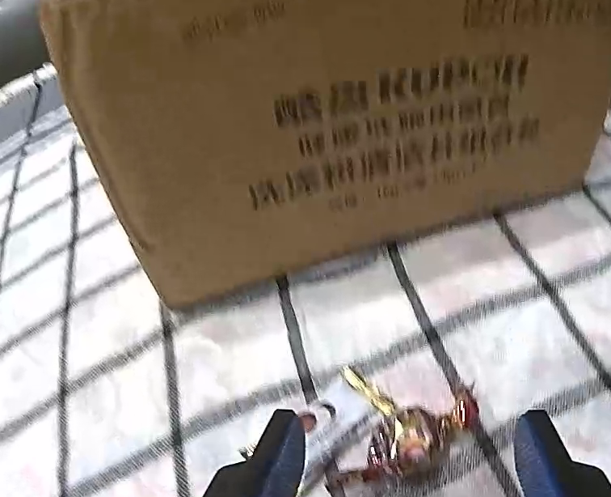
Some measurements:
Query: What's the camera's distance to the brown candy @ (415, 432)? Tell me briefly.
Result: Roughly 0.157 metres from the viewpoint.
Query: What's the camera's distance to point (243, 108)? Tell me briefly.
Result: About 0.164 metres from the camera.
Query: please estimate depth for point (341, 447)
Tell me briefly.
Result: It's roughly 0.170 metres from the lens.
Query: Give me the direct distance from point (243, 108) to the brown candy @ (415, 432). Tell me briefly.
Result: approx 0.124 metres
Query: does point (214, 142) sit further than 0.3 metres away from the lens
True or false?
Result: false
